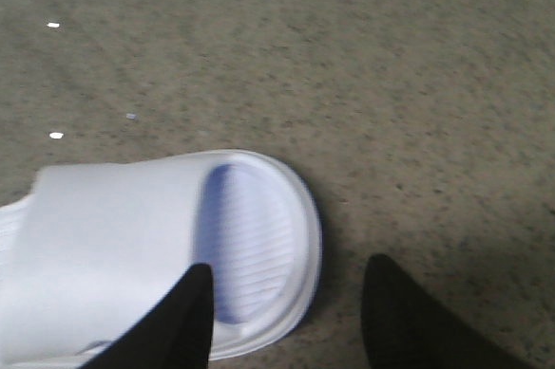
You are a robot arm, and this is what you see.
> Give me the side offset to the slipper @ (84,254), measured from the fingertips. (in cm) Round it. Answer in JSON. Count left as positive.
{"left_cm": 8}
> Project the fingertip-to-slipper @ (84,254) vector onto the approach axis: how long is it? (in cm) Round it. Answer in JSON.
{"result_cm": 7}
